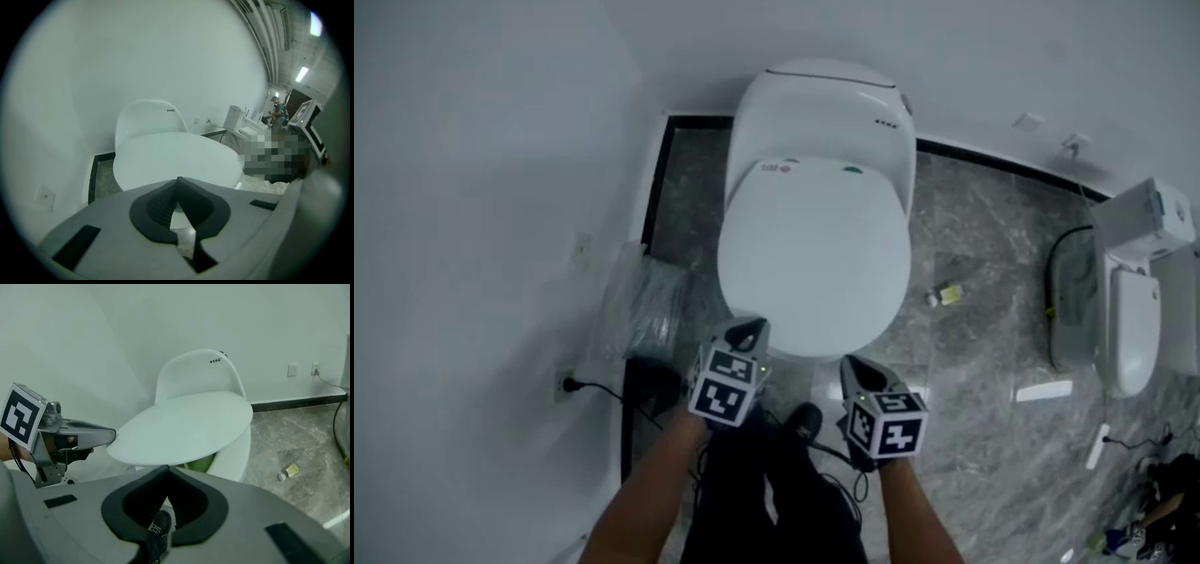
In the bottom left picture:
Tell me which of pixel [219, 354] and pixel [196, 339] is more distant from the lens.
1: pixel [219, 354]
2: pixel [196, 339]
2
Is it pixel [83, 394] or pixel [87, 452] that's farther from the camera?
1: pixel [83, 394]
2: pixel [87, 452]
1
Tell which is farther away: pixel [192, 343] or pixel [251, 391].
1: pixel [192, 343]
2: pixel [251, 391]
2
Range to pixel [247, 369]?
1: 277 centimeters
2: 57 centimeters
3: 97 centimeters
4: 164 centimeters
2
